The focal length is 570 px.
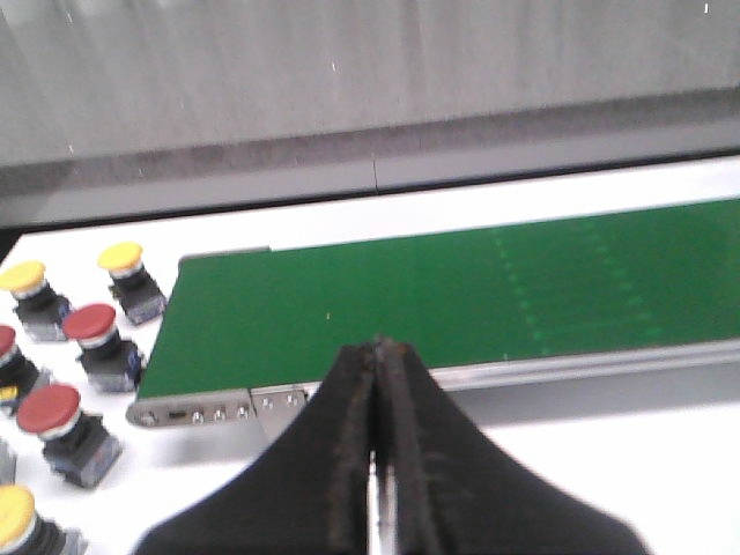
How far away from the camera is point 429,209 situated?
62.5cm

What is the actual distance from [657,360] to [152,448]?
0.356 m

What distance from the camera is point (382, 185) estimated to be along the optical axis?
2.143 ft

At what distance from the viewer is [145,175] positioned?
0.620 m

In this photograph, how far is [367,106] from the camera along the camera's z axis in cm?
61.3

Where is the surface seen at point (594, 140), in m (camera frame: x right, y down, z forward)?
(0.245, -0.122, 0.625)

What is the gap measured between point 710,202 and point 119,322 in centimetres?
52.6

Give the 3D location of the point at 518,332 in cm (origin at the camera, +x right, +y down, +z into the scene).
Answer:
(9.9, 5.4, 38.1)

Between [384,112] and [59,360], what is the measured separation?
1.298 feet

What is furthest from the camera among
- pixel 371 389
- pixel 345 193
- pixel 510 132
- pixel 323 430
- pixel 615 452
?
pixel 345 193

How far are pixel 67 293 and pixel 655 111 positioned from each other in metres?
0.630

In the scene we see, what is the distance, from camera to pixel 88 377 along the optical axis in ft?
1.475

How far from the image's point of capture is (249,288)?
44.6 centimetres

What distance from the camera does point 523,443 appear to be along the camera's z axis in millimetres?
393

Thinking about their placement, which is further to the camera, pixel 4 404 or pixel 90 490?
pixel 4 404

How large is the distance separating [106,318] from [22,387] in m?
0.089

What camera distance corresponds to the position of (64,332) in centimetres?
41.8

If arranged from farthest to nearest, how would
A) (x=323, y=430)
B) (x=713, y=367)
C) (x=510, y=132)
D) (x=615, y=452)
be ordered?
(x=510, y=132)
(x=713, y=367)
(x=615, y=452)
(x=323, y=430)

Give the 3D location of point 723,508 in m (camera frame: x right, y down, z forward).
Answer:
(0.213, 0.155, 0.345)

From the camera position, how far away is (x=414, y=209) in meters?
0.628

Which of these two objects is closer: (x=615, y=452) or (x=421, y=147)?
(x=615, y=452)

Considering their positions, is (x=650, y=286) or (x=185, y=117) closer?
(x=650, y=286)

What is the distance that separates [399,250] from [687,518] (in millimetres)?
262
